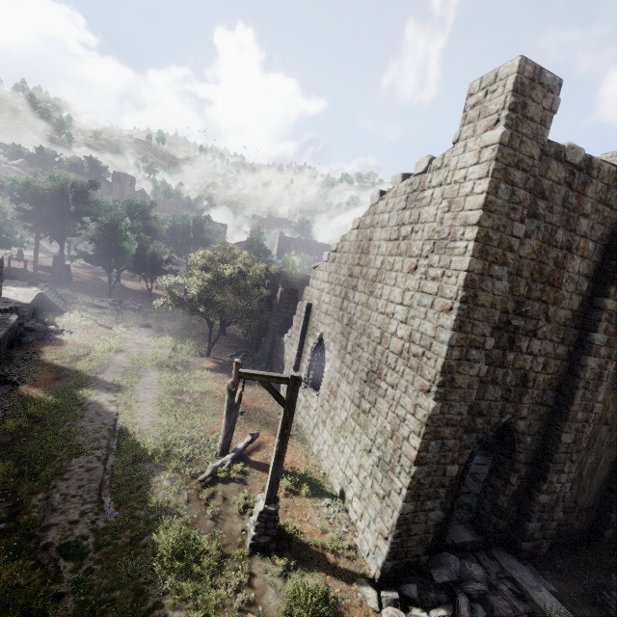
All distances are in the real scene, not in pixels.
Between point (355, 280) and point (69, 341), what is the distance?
19646 mm

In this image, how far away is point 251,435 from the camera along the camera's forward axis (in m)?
12.8

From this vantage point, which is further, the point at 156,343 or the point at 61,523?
the point at 156,343

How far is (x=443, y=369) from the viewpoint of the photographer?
23.1ft

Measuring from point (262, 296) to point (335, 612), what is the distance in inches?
740

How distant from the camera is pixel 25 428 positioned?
11.0m

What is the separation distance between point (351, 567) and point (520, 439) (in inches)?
231

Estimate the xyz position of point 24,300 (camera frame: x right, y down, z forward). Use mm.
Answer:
(-19974, -576, 21703)

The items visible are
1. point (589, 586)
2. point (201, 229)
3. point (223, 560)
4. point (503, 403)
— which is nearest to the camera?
point (223, 560)

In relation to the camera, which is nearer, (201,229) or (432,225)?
(432,225)

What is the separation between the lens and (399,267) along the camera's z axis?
31.0ft

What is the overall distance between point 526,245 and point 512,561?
9216 mm

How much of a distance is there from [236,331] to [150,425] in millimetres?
19935

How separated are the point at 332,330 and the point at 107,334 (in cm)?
1904

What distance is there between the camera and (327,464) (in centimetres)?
1193

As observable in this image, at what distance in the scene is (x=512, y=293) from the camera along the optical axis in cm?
777

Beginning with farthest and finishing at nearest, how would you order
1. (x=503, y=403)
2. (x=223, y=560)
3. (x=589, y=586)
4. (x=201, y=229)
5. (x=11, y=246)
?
(x=201, y=229)
(x=11, y=246)
(x=589, y=586)
(x=503, y=403)
(x=223, y=560)

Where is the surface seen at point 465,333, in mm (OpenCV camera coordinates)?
(3565, 559, 7020)

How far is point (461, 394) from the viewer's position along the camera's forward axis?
290 inches

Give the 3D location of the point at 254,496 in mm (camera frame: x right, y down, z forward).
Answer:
(-1692, 5931, 9758)

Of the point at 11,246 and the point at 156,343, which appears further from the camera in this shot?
the point at 11,246

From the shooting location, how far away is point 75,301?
2942 cm

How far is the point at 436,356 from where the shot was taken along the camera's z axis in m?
7.21
